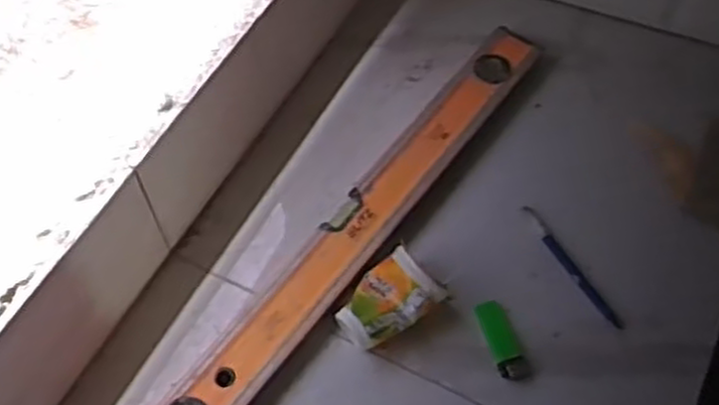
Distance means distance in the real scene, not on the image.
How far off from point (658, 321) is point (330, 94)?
1.358 ft

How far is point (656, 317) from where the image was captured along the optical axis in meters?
0.71

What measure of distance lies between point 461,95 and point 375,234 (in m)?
0.19

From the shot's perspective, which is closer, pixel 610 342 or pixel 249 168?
pixel 610 342

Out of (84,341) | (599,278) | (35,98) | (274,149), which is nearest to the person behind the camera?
(84,341)

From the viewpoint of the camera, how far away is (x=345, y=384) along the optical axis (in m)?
0.68

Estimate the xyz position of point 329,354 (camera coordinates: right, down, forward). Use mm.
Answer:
(-27, 136, 691)

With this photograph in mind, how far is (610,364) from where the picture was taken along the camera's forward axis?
0.69m

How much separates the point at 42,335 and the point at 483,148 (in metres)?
0.45

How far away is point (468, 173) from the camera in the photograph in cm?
78.4

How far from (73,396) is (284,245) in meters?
0.23

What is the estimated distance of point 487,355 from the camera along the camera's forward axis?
0.70 meters

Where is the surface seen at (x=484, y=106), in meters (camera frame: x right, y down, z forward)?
(0.129, -0.099, 0.804)

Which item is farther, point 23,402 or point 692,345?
point 692,345

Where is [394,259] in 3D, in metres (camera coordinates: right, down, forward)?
(0.032, 0.051, 0.695)

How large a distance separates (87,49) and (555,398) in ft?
5.62

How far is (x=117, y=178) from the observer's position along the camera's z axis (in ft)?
2.07

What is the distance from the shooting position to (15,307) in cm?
57.9

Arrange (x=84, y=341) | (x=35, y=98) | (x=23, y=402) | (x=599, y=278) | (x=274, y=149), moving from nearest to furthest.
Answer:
1. (x=23, y=402)
2. (x=84, y=341)
3. (x=599, y=278)
4. (x=274, y=149)
5. (x=35, y=98)

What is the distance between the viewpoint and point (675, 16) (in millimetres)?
869

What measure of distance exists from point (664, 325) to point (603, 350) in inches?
2.45

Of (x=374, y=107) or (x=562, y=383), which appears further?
(x=374, y=107)

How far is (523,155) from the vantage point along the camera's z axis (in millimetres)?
785
